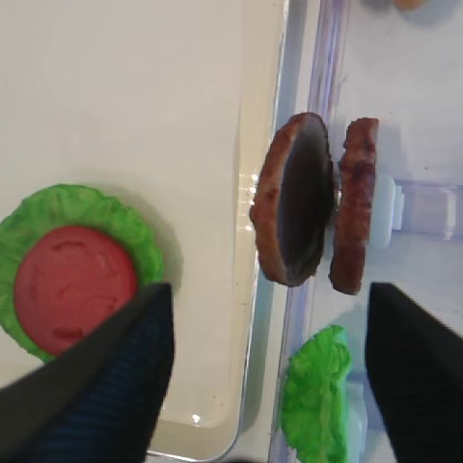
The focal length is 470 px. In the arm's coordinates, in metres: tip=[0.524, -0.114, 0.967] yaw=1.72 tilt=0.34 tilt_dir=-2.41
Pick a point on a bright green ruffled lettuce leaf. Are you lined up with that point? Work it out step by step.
Bright green ruffled lettuce leaf: pixel (313, 407)
Spot straight below the gripper: (315, 238)
Gap right in the picture ≈ -0.002 m
Gap up in the picture ≈ -0.112 m
Picture right, in the arm's axes = (cos(yaw), sin(yaw)) = (cos(1.72), sin(1.72)) = (-0.149, 0.989)
Picture up, in the arm's axes = (-sin(yaw), cos(yaw)) = (-0.989, -0.149)
Move = gap right · picture right + gap up · picture up = -0.002 · (-0.149, 0.989) + (-0.112) · (-0.989, -0.149) = (0.111, 0.015) m
Target = tip + move = (0.524, -0.114) + (0.111, 0.015) = (0.635, -0.099) m
Distance to move = √(0.111² + 0.015²) = 0.112 m
Lined up (within 0.02 m)? 0.112 ≥ 0.02, so no
